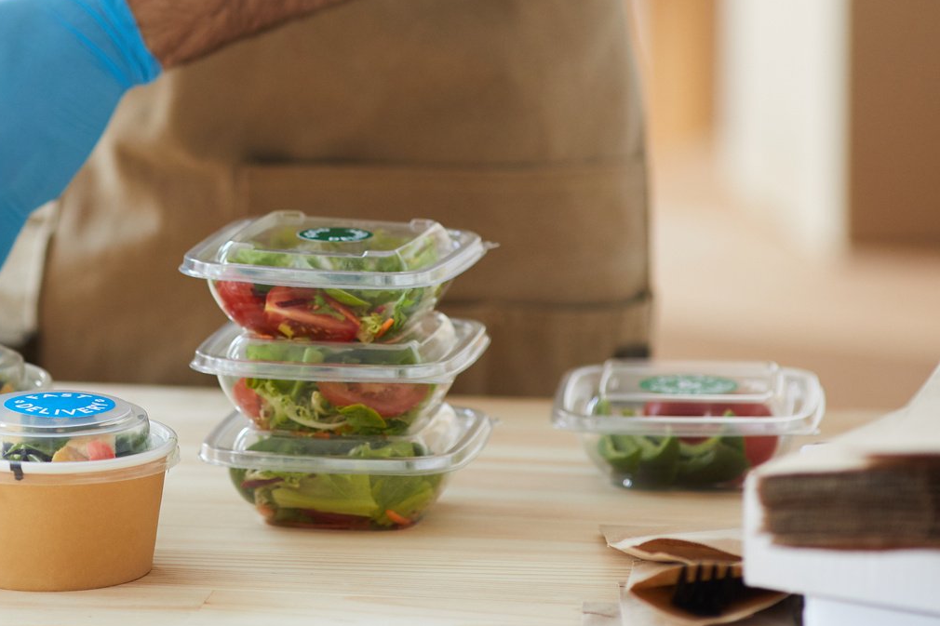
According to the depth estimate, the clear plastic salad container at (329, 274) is 1.29m from the camera.
